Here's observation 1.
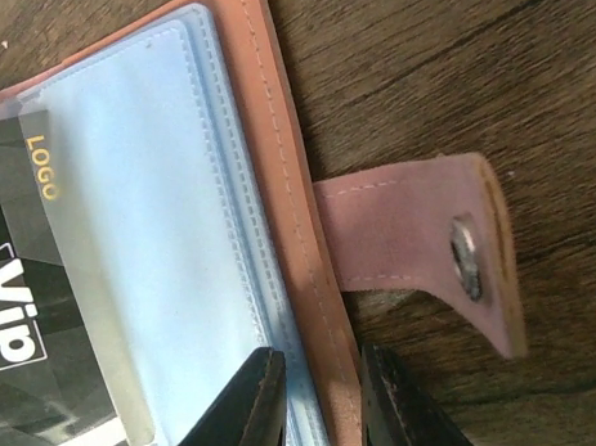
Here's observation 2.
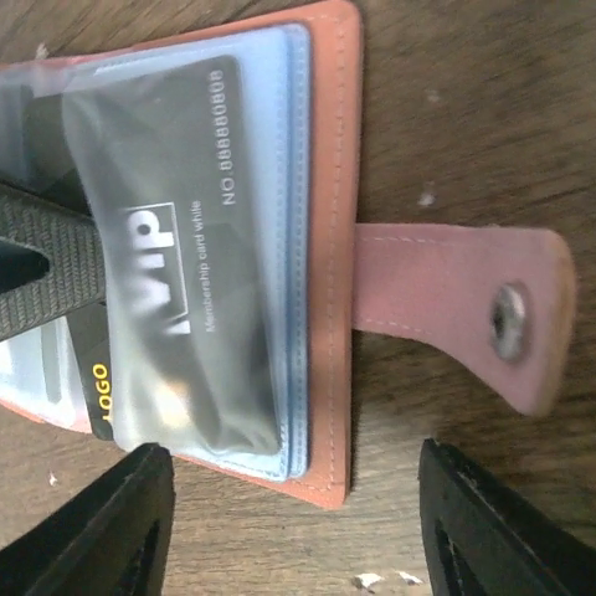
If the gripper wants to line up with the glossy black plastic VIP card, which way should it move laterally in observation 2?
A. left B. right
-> A. left
